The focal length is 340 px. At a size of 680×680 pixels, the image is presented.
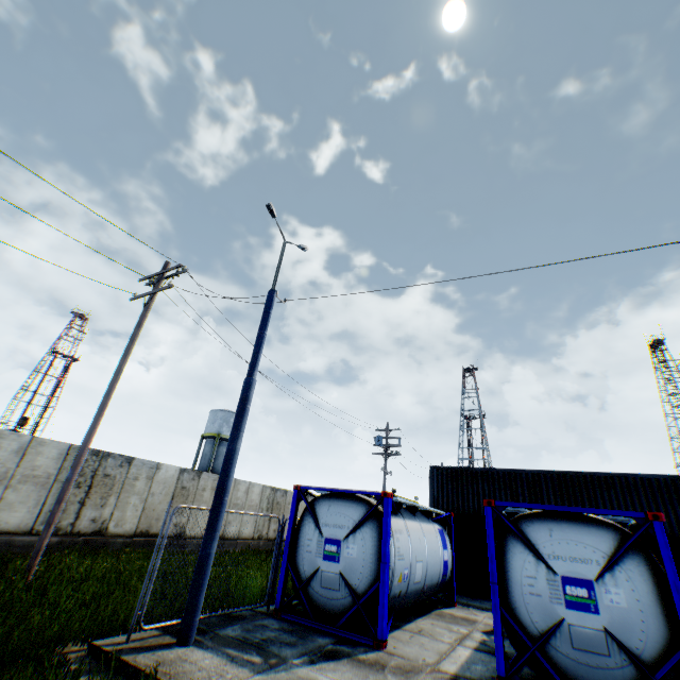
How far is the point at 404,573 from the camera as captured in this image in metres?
8.71

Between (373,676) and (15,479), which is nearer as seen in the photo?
(373,676)

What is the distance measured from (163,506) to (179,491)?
898 mm

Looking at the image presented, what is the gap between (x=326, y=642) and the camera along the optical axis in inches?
278

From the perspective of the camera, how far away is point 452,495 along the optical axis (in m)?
20.7

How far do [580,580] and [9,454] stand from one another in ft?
52.5

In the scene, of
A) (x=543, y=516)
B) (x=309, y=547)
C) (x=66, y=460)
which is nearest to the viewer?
(x=543, y=516)

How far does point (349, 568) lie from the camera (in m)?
8.15

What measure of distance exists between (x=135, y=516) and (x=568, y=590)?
15.3 m

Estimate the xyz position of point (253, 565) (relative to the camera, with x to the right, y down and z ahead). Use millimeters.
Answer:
(-3548, 9250, 13930)

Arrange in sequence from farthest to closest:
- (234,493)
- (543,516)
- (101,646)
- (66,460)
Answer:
(234,493) > (66,460) > (543,516) > (101,646)

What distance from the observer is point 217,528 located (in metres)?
6.89

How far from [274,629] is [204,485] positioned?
37.2 feet

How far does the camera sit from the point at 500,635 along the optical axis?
634cm

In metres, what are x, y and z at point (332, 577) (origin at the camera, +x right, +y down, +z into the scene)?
(-0.19, 5.75, 8.23)

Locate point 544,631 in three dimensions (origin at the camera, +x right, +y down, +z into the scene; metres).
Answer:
(3.70, 5.27, 6.14)

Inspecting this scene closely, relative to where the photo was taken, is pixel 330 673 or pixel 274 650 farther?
pixel 274 650

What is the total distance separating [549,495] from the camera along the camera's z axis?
60.5ft

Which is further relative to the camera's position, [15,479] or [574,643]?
[15,479]

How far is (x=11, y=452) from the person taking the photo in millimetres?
11180

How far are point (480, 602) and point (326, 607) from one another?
28.9 feet

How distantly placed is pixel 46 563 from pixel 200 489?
24.2 ft

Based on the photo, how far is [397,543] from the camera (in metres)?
8.67
